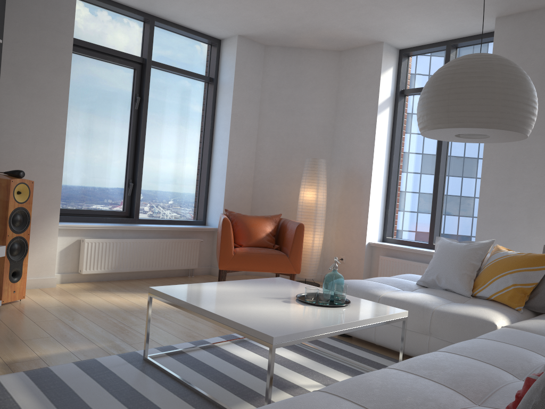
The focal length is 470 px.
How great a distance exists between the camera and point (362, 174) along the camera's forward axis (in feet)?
18.9

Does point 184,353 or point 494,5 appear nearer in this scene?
point 184,353

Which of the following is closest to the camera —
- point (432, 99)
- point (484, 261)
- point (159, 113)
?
point (432, 99)

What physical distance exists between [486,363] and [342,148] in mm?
4256

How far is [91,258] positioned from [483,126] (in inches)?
155

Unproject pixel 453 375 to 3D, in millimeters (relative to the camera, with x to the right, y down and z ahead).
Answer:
(684, 644, 1782)

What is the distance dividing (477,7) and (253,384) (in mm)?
3986

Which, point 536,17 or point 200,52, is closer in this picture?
point 536,17

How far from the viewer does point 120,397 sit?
2.29m

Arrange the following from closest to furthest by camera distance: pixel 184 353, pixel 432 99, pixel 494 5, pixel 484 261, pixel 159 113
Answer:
pixel 432 99
pixel 184 353
pixel 484 261
pixel 494 5
pixel 159 113

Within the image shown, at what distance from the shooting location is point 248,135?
6.05 meters

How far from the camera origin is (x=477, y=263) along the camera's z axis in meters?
3.58

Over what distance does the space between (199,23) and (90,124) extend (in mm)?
1735

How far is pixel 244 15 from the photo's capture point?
17.0ft

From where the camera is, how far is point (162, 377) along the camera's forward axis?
257 cm

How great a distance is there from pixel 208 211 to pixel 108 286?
5.67 feet

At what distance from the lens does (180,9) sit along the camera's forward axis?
5158 mm

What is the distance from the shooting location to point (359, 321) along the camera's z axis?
2.44 metres

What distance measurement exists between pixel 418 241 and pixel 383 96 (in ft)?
5.91

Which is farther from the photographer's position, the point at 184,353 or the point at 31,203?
the point at 31,203

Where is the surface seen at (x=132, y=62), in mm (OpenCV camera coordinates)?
(-1601, -1619, 5387)

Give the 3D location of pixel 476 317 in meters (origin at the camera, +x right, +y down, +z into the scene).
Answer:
(1.25, 0.69, 2.89)

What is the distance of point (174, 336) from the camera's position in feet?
11.0
